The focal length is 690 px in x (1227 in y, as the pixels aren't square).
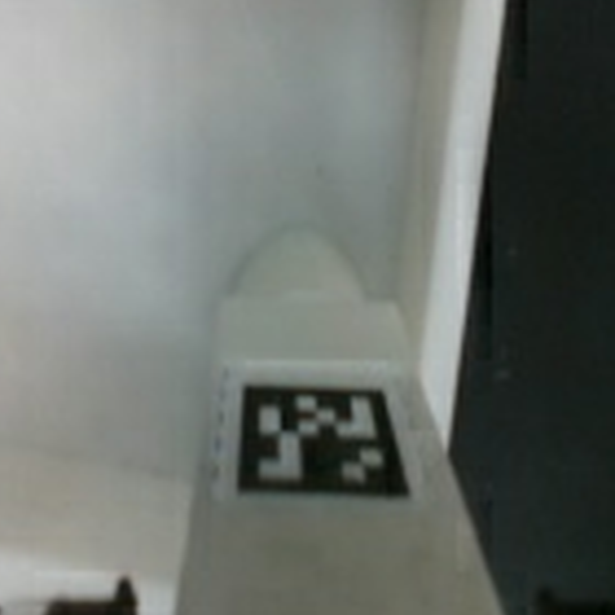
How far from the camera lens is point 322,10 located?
0.452ft

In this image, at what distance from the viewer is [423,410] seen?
0.093 metres

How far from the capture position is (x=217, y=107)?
0.140 metres

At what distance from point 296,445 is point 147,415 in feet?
0.232

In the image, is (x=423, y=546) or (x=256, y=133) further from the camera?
(x=256, y=133)

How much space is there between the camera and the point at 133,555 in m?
0.131

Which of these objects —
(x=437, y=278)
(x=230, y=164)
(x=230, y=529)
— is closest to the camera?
(x=230, y=529)

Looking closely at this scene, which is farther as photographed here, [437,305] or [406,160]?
[406,160]

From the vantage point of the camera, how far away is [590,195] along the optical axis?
15.0cm

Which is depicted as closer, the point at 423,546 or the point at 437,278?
the point at 423,546

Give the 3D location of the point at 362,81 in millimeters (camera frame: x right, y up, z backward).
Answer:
(11, 26, -141)

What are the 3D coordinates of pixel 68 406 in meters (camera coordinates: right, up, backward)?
(-0.051, -0.012, -0.148)

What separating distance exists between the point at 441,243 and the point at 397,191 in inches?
1.03

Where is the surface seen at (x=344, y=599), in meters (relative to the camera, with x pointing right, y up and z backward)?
(0.004, -0.016, -0.068)

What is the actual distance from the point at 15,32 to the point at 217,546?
0.302ft

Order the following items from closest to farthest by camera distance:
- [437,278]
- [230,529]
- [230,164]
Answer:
1. [230,529]
2. [437,278]
3. [230,164]

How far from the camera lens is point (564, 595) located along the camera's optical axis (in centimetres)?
16.6

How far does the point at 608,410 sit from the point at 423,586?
0.105 m

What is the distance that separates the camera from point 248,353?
0.105 metres

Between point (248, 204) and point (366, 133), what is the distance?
1.02 inches

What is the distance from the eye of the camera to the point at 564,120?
14.7 centimetres

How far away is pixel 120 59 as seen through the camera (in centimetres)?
13.7
